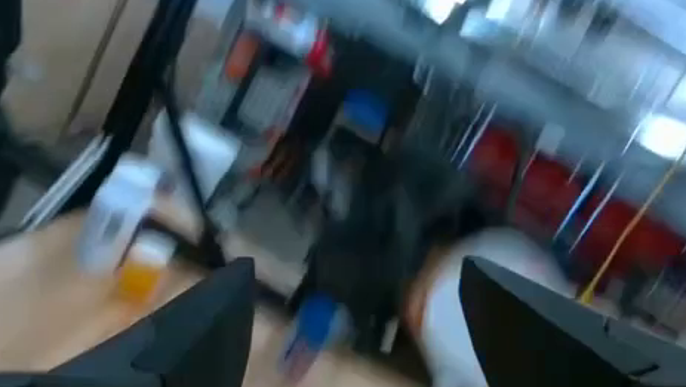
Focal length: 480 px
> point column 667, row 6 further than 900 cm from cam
no
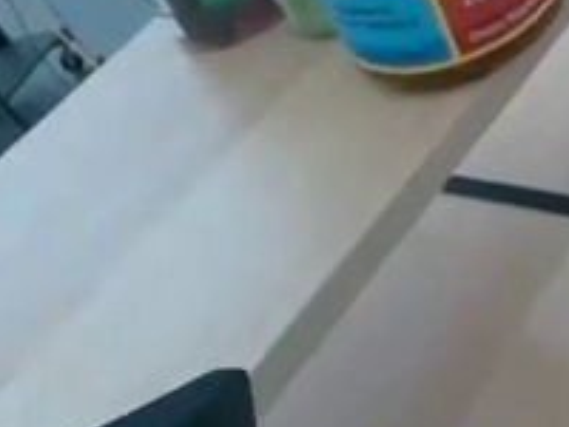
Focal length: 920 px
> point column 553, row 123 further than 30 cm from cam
yes
